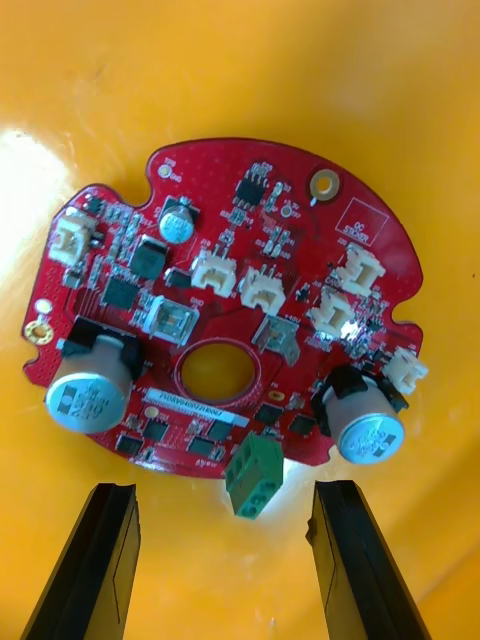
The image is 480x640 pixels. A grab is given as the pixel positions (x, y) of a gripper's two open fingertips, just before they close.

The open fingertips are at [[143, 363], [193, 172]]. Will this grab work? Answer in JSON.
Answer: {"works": false, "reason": "too_narrow"}

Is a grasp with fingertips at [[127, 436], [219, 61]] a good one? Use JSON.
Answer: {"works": true}

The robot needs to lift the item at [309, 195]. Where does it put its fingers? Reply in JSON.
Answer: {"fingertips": [[180, 511], [455, 365]]}

